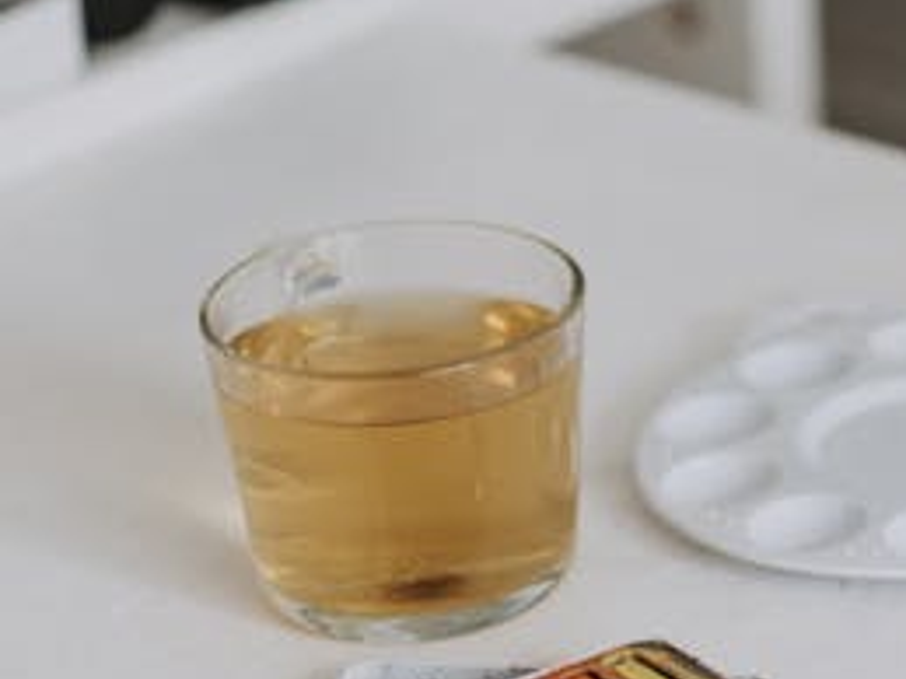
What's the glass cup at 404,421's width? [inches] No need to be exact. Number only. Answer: 4
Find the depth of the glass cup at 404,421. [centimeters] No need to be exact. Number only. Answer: 150
